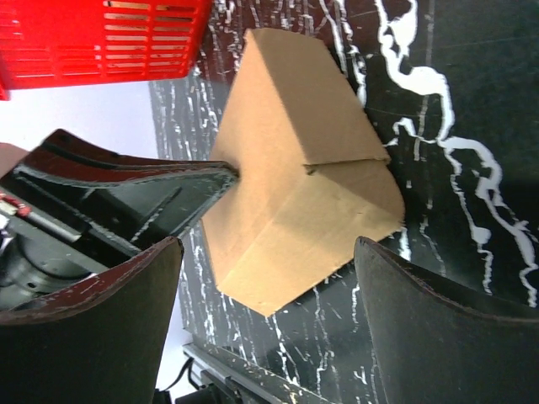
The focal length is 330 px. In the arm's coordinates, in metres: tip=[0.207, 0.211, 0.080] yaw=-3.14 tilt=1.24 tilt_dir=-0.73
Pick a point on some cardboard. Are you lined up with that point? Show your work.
Cardboard: pixel (317, 188)
Spot straight below the gripper: (342, 237)
Error right in the picture ≈ 0.006 m (as if seen from straight overhead; perspective puts the point's pixel left of the landing spot)
Error up in the picture ≈ 0.027 m
Picture right, in the arm's axes = (cos(yaw), sin(yaw)) = (cos(-3.14), sin(-3.14)) = (-1.000, -0.002)
Picture up, in the arm's axes = (-sin(yaw), cos(yaw)) = (0.002, -1.000)
Move = error right × picture right + error up × picture up = 0.006 × (-1.000, -0.002) + 0.027 × (0.002, -1.000) = (-0.006, -0.027) m
Target = tip + move = (0.207, 0.211) + (-0.006, -0.027) = (0.201, 0.184) m
Distance to move = √((-0.006)² + (-0.027)²) = 0.028 m
Lined up (within 0.02 m)? 0.028 ≥ 0.02, so no
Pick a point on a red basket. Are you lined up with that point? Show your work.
Red basket: pixel (56, 42)
Spot straight below the gripper: (342, 237)
Error right in the picture ≈ -0.299 m
Error up in the picture ≈ 0.153 m
Picture right, in the arm's axes = (cos(yaw), sin(yaw)) = (cos(-3.14), sin(-3.14)) = (-1.000, -0.002)
Picture up, in the arm's axes = (-sin(yaw), cos(yaw)) = (0.002, -1.000)
Move = error right × picture right + error up × picture up = -0.299 × (-1.000, -0.002) + 0.153 × (0.002, -1.000) = (0.299, -0.152) m
Target = tip + move = (0.207, 0.211) + (0.299, -0.152) = (0.506, 0.059) m
Distance to move = √(0.299² + (-0.152)²) = 0.335 m
Lined up (within 0.02 m)? 0.335 ≥ 0.02, so no
